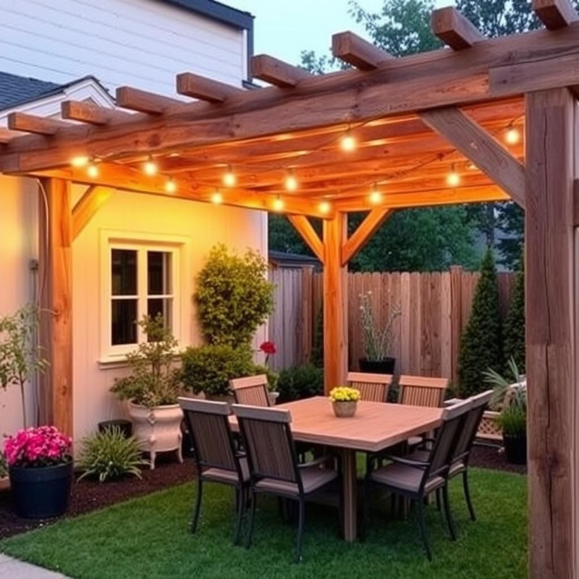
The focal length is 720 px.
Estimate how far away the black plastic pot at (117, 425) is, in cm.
702.7
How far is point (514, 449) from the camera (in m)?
6.836
